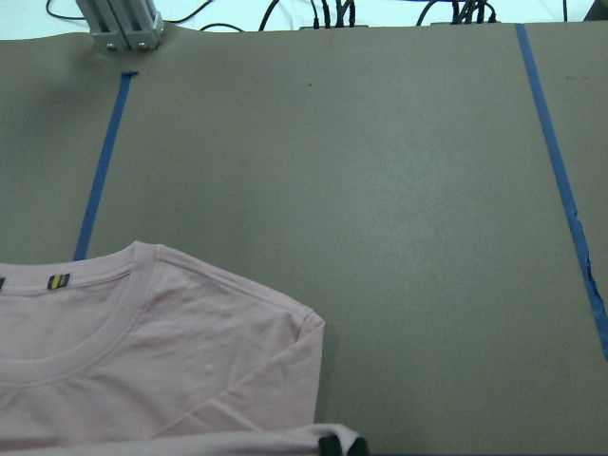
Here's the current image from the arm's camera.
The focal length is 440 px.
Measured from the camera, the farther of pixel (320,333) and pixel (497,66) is pixel (497,66).
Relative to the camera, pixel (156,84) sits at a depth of 17.0 inches.
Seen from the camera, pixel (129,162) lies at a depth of 15.4 inches.
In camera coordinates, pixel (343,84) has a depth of 16.7 inches.
